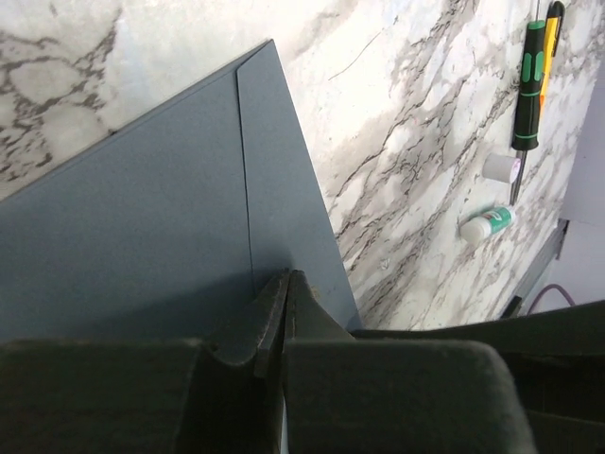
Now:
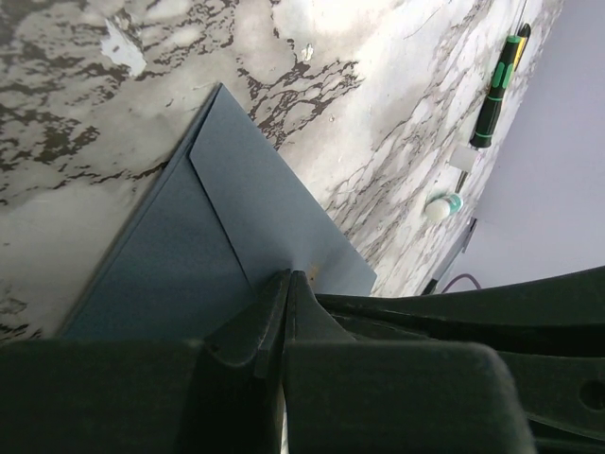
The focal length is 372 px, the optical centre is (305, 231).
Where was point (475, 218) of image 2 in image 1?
[566, 220]
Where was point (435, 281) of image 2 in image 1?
[519, 298]
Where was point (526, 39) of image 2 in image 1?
[559, 19]
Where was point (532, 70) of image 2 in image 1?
[601, 42]
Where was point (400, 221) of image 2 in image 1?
[419, 253]
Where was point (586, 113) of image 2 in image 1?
out of view
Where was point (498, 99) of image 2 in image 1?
[534, 94]
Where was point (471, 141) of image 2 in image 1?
[512, 145]
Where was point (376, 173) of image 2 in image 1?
[350, 216]
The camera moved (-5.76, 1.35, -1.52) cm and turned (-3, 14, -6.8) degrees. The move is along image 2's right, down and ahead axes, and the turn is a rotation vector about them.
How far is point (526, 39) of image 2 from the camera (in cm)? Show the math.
Same point in image 1: (559, 19)
Lens distortion: small
With the camera's turn undone = (559, 19) rotated by (3, -14, 6.8) degrees = (469, 46)
Parallax in x = 469 - 526 = -57 px
Pixels from centre = 469 - 305 = 164 px
Depth = (focal length × move right - pixels from centre × move ahead) / parallax = (372 × (-5.76) - 164 × (-1.52)) / (-57) = (-2142.72 - (-249.28)) / (-57) = -1893.44 / (-57) = 33.2 cm
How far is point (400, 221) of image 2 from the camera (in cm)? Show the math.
Same point in image 1: (419, 253)
Lens distortion: small
With the camera's turn undone = (419, 253) rotated by (3, -14, 6.8) degrees = (323, 240)
Parallax in x = 323 - 400 = -77 px
Pixels from centre = 323 - 305 = 18 px
Depth = (focal length × move right - pixels from centre × move ahead) / parallax = (372 × (-5.76) - 18 × (-1.52)) / (-77) = (-2142.72 - (-27.36)) / (-77) = -2115.36 / (-77) = 27.5 cm
